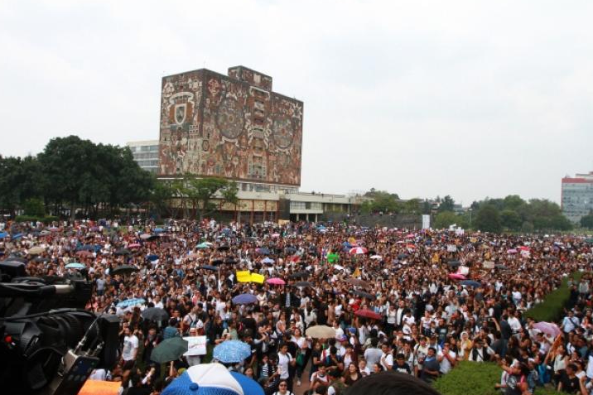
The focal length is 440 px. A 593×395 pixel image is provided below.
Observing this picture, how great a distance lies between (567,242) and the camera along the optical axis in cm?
3782

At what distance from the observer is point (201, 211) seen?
5215cm

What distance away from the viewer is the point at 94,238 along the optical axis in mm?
24754

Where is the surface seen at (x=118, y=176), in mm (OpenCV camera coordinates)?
(-18118, -2113, 44866)

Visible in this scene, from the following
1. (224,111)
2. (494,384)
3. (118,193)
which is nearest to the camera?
(494,384)

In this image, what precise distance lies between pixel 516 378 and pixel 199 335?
18.8 feet

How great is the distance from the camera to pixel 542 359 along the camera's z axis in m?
8.52

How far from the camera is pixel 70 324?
2.88m

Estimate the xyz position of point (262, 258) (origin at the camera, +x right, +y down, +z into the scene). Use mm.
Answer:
(-1629, 2977, 21342)

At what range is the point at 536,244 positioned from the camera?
110ft

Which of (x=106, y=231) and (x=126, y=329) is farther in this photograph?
(x=106, y=231)

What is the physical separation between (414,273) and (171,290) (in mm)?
8826

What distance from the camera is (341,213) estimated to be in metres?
69.6

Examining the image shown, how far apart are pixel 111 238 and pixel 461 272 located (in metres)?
19.5

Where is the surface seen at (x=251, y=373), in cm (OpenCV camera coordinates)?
(-74, 286, 715)

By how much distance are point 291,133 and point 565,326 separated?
59.9m

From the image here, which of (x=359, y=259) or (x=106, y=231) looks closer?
(x=359, y=259)

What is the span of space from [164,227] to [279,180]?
115 ft

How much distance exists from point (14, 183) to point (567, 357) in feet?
152

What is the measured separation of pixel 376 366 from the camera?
7.28 metres

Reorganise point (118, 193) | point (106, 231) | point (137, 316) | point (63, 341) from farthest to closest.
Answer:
point (118, 193), point (106, 231), point (137, 316), point (63, 341)

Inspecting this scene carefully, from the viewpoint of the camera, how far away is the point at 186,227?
34.9 metres

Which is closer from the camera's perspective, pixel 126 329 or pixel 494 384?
pixel 494 384
